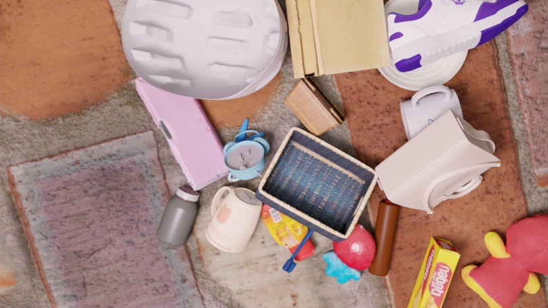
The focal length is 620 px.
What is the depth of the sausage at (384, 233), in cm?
120.7
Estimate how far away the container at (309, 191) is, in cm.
114.8
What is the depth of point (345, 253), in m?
1.17
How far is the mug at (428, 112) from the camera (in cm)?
112.3
